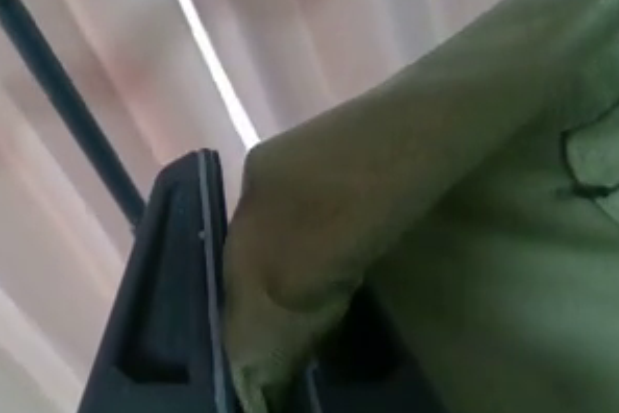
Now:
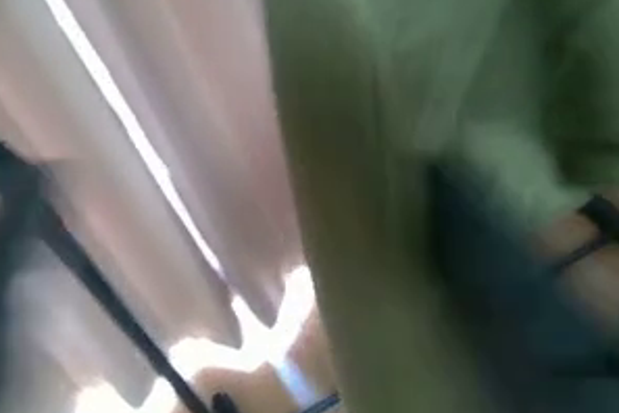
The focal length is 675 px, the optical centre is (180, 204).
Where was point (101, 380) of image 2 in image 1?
out of view
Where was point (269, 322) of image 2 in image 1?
hidden
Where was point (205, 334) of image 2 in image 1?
hidden
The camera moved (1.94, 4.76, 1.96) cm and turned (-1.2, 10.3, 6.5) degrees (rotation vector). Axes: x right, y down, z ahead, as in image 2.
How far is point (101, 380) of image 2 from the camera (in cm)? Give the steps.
Match in image 1: out of view, so can't triangulate
Depth ≈ 114.1 cm
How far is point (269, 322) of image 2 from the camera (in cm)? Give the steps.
Match in image 1: hidden, so can't triangulate
Depth ≈ 123.0 cm
